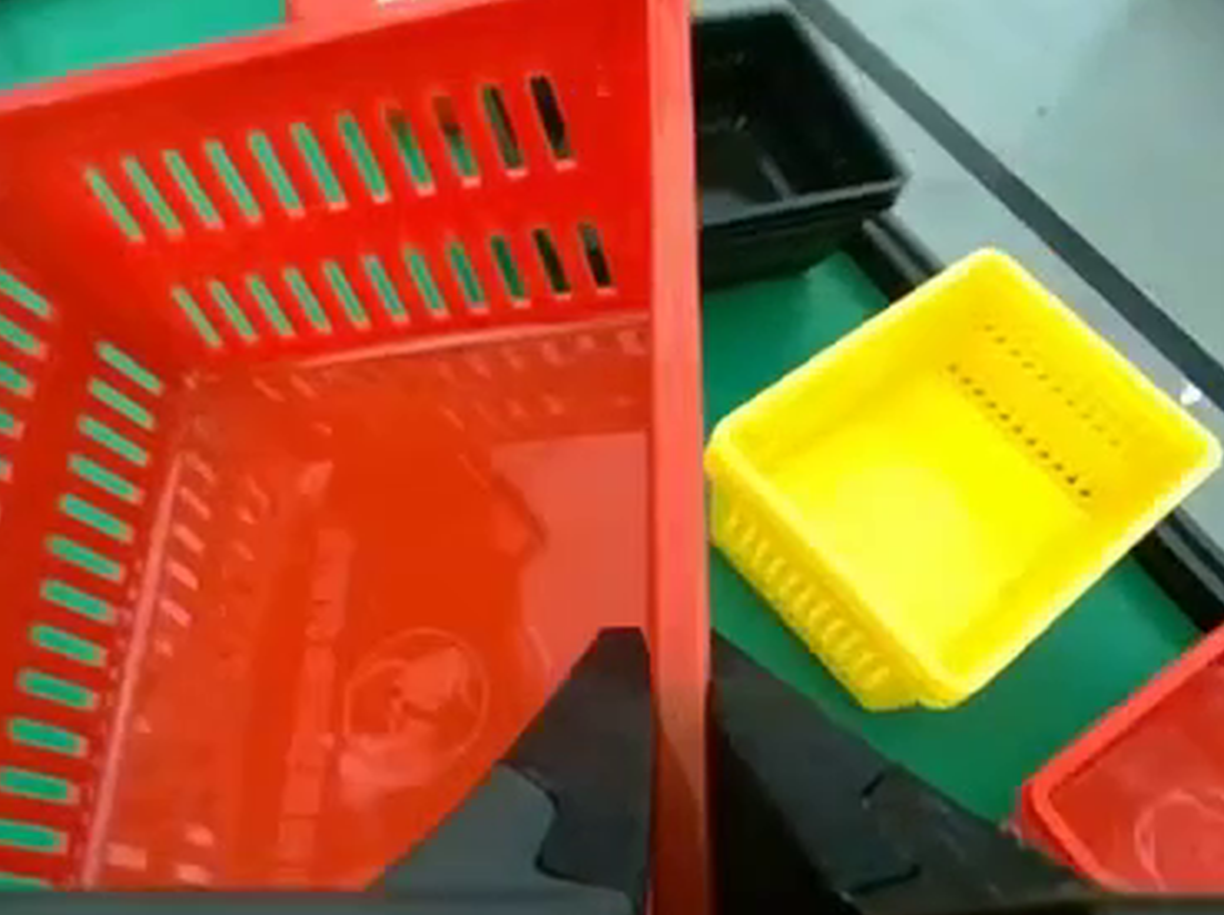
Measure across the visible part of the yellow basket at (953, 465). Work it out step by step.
Physical span ≈ 15.4 cm
Edges: (785, 616), (1090, 331)
Span in pixels = sqrt((1090 - 785)^2 + (616 - 331)^2) = 417 px
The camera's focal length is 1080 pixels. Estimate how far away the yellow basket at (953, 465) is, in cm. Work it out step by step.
Depth = focal length * physical span / span in pixels = 1080 * 15.4 / 417 = 39.9 cm
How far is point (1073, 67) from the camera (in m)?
1.929
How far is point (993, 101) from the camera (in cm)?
185.4
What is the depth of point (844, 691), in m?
0.383
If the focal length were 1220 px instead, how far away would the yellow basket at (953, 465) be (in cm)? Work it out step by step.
Depth = focal length * physical span / span in pixels = 1220 * 15.4 / 417 = 45.1 cm
